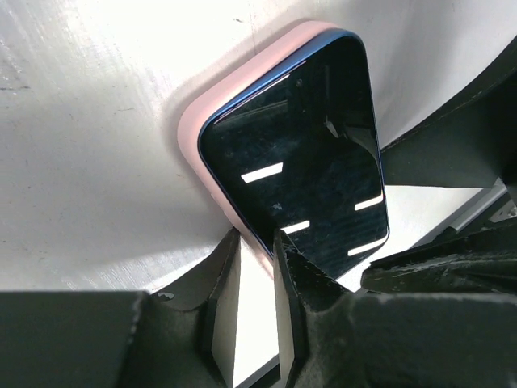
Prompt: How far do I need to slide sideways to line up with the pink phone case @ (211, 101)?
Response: About 0.014 m to the left, I think.

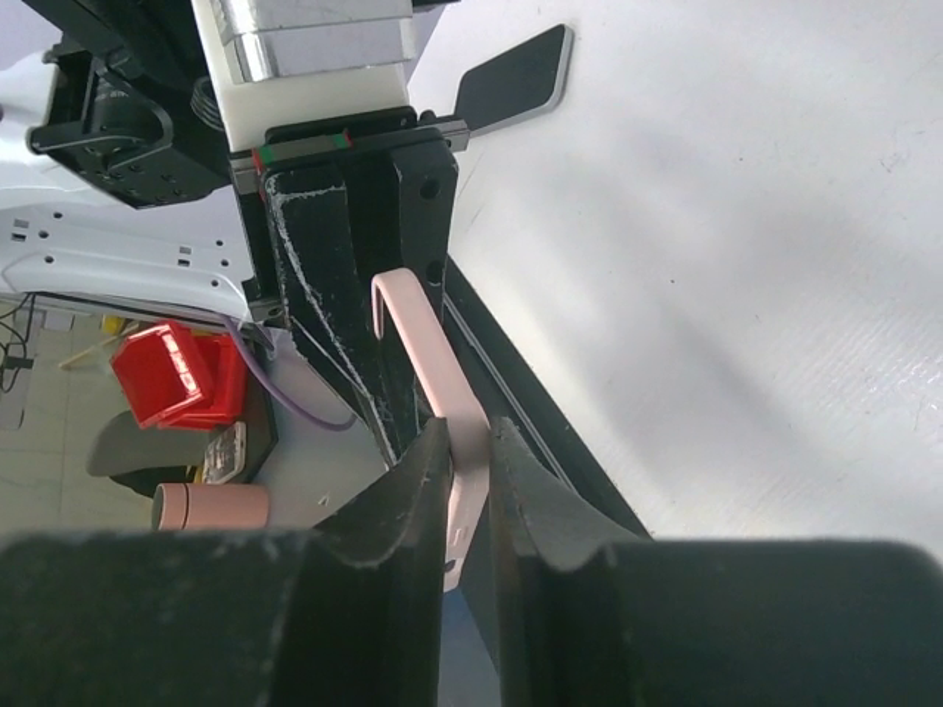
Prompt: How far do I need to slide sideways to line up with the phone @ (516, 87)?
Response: About 0.039 m to the right, I think.

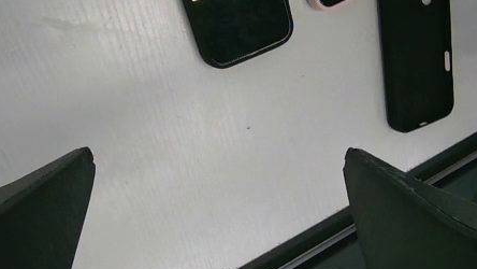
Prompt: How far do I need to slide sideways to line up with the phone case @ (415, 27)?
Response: About 0.176 m to the right, I think.

